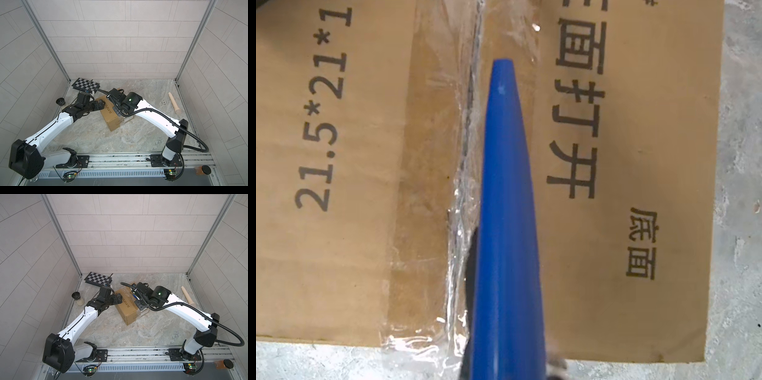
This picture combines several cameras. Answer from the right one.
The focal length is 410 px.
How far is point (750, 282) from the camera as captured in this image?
39.3cm

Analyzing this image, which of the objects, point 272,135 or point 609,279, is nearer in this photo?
point 272,135

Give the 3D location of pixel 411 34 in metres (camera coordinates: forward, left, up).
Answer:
(0.153, 0.038, 0.056)

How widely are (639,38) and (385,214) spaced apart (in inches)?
4.77

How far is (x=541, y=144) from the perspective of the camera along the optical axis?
16.2cm

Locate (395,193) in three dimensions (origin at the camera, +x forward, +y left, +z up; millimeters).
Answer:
(153, 43, -1)

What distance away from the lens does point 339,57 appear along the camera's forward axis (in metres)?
0.149

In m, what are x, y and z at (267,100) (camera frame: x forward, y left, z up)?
(0.145, 0.088, 0.031)

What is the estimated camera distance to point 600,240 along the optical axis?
6.60 inches

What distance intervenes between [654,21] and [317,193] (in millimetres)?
148

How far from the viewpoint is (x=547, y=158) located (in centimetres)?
16.3

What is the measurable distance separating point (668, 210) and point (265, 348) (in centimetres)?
30.8

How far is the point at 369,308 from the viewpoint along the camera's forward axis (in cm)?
15.2

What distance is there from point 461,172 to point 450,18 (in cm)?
5.6

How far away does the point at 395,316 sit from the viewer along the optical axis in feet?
0.501

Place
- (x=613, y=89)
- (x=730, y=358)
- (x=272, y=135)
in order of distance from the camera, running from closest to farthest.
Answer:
(x=272, y=135) → (x=613, y=89) → (x=730, y=358)

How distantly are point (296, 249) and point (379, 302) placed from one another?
0.035 metres

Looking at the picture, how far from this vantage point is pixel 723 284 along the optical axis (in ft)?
1.272

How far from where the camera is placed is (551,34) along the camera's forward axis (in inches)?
6.37

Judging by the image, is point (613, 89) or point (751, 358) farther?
point (751, 358)

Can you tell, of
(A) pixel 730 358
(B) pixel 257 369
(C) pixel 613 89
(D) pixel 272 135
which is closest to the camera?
(D) pixel 272 135

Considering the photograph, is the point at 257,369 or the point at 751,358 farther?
the point at 751,358

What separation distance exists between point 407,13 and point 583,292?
123mm
